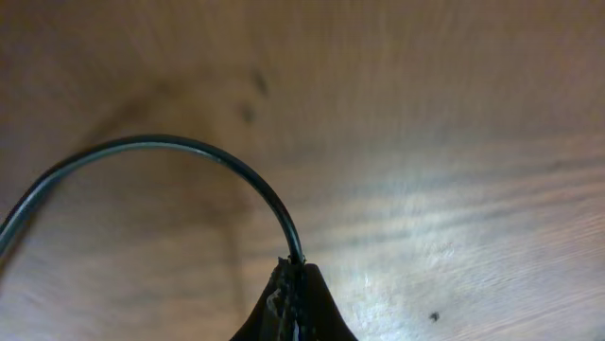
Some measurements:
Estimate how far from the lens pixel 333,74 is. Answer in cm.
11.5 centimeters
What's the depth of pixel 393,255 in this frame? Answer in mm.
139 millimeters
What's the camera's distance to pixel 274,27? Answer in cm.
10.6 centimeters
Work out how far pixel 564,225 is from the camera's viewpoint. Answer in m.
0.171 meters
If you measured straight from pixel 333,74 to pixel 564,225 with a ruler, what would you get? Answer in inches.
6.4 inches
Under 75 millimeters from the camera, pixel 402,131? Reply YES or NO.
NO
